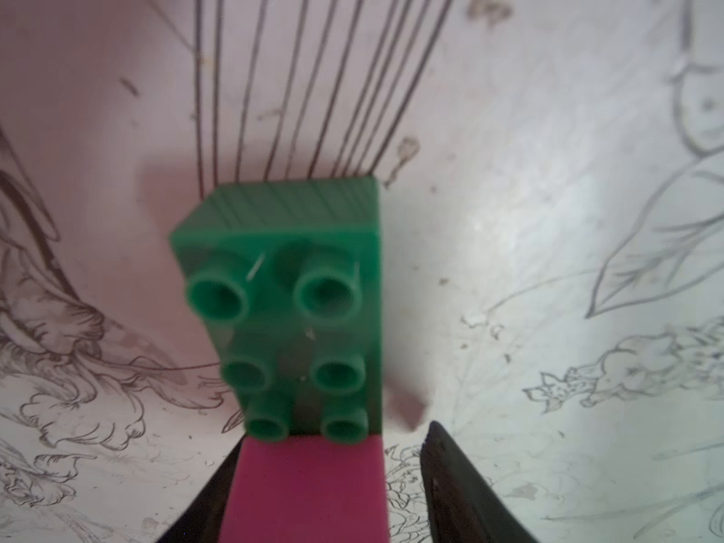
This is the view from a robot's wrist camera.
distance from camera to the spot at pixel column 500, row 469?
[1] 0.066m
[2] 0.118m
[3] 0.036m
2
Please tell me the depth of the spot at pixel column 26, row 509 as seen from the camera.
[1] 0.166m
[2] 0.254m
1
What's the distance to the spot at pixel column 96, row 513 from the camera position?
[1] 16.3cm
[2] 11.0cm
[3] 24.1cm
1
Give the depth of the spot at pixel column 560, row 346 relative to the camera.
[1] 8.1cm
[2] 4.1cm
1
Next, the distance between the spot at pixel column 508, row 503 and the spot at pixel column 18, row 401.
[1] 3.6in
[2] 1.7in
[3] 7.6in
3
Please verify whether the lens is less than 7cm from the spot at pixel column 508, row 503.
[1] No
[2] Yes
1
